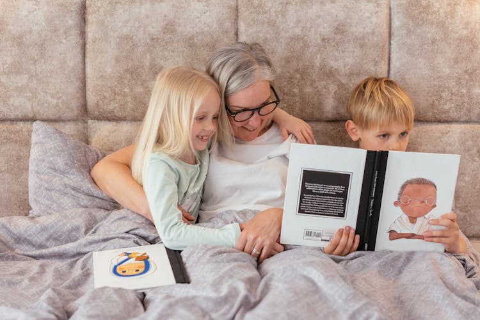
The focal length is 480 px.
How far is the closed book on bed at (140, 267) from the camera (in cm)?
134.0
